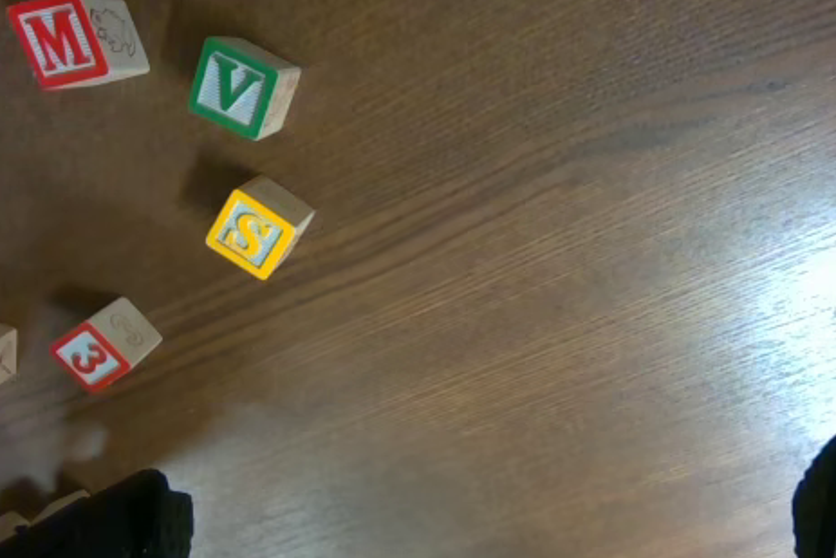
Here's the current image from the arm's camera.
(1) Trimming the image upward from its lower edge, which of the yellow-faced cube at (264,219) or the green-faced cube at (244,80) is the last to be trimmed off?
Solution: the green-faced cube
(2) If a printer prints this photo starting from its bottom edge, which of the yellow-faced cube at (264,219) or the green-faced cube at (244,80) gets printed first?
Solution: the yellow-faced cube
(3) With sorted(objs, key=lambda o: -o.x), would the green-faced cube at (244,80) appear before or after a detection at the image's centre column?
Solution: after
